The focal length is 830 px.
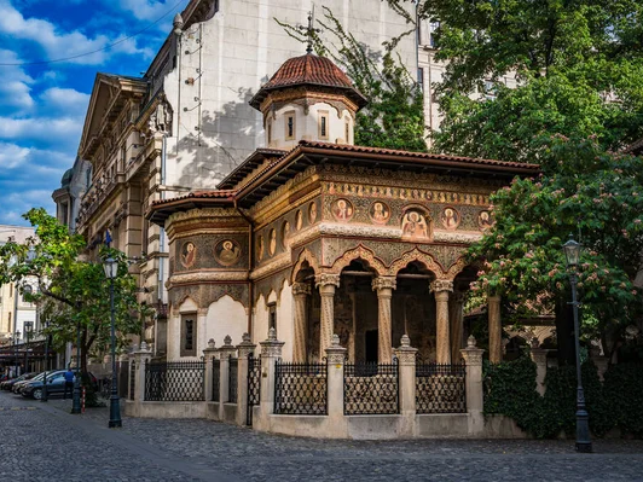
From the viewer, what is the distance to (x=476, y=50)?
28219 mm

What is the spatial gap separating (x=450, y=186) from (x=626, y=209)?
5023 mm

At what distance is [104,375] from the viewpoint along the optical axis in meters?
40.3

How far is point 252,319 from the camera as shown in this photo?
26.8 m

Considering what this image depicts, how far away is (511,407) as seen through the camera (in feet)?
61.5

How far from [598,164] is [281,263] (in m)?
9.01

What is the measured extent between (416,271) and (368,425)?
27.3ft

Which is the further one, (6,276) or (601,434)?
(6,276)

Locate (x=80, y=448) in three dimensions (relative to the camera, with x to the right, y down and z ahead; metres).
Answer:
(-4.43, 3.82, 15.19)

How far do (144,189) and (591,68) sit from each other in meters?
20.7

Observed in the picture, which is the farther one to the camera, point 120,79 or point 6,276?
point 120,79

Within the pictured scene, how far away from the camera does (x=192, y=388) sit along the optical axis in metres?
23.8

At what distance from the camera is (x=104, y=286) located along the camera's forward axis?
29.1m

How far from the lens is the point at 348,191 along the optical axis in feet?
68.1

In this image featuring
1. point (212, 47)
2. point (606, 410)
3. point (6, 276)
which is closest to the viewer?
point (606, 410)

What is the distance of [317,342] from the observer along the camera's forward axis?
24.6 m

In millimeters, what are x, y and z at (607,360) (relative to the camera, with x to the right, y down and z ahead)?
(6670, 2792, 19348)

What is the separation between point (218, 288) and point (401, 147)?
36.3 feet

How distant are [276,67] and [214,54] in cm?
273

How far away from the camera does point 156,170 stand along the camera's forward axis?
3401 centimetres

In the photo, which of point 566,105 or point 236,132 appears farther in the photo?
point 236,132

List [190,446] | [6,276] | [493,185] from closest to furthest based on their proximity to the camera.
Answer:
1. [190,446]
2. [493,185]
3. [6,276]

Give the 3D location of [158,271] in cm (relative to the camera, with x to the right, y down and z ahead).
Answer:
(-664, 123, 3382)
